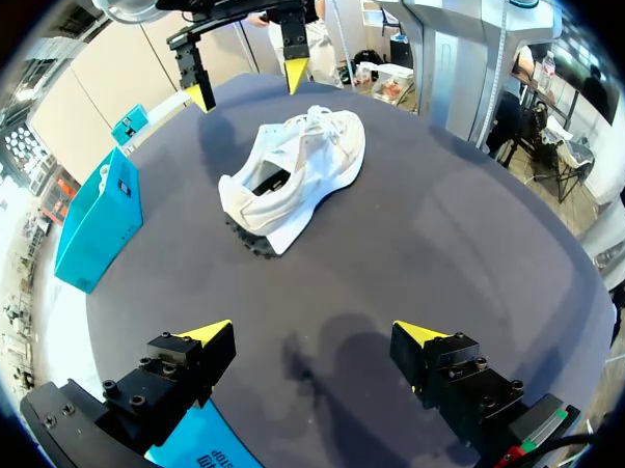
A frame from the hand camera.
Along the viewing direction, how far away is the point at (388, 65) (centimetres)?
175

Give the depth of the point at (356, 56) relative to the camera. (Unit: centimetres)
193

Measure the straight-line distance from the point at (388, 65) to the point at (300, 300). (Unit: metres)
2.56

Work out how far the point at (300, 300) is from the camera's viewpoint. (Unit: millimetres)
265

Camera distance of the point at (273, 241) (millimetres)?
285

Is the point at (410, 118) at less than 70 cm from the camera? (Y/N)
Y

